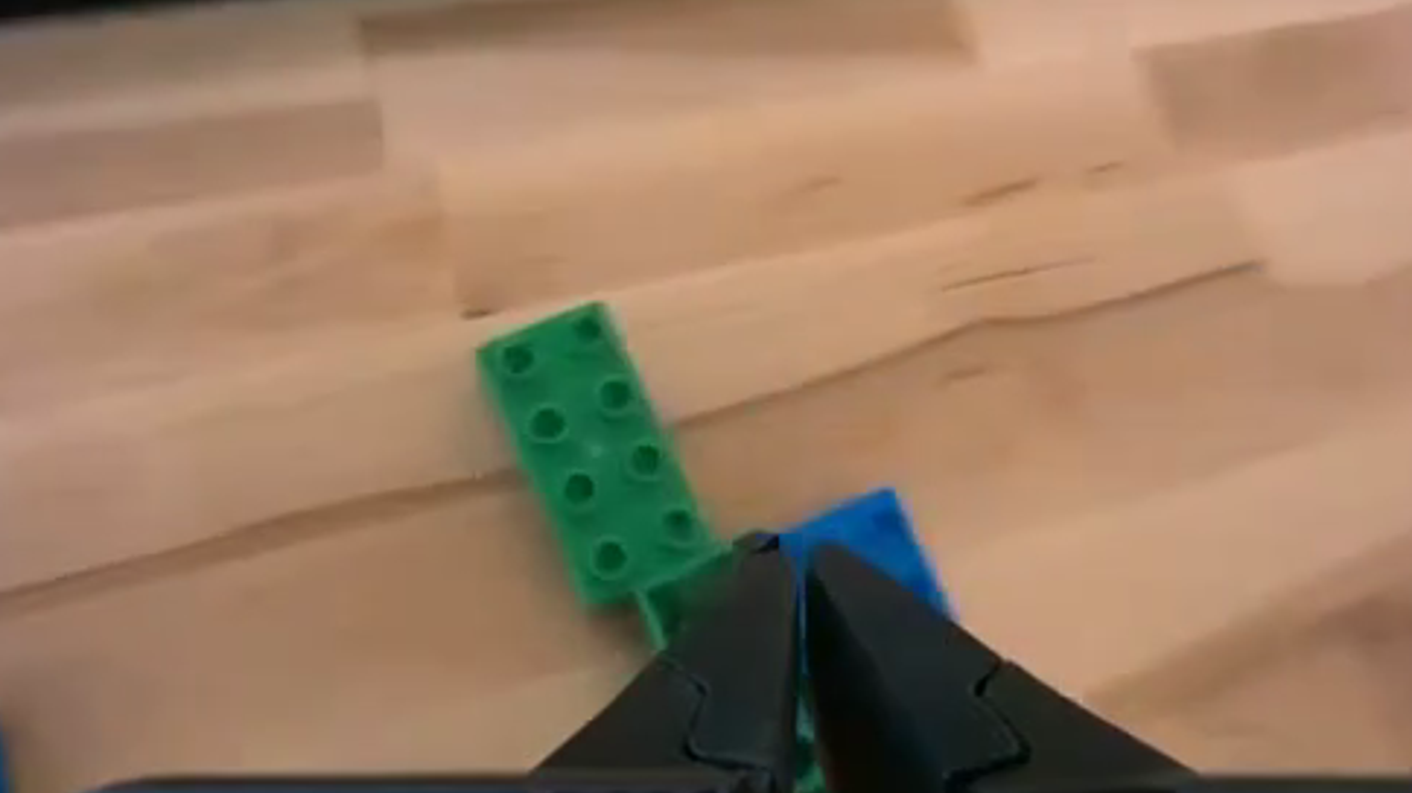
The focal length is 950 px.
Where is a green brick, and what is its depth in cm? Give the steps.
Pixel: (593, 450)
Endpoints: (542, 321), (656, 583)
Size in the image = √((656 - 542)² + (583 - 321)²) = 286 px
Physical size ≈ 6.4 cm
Depth = focal length · physical size / size in the image = 950 · 6.4 / 286 = 21.3 cm
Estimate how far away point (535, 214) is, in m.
0.239
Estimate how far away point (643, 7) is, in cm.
25.9
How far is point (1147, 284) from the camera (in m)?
0.274
